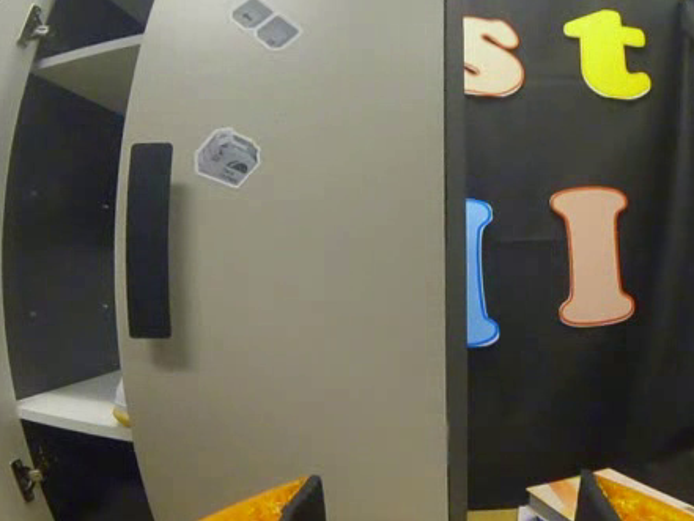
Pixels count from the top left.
* **distance camera to the surface at [188, 109] (centimeters):** 35.8
* **the surface at [394, 153] depth (centimeters):** 37.1
* **the surface at [664, 202] depth (centimeters):** 88.4
* **front-most of the surface at [494, 18], the surface at [227, 222]:** surface at [227, 222]
* **estimated depth of the surface at [572, 468] (centimeters):** 87.6
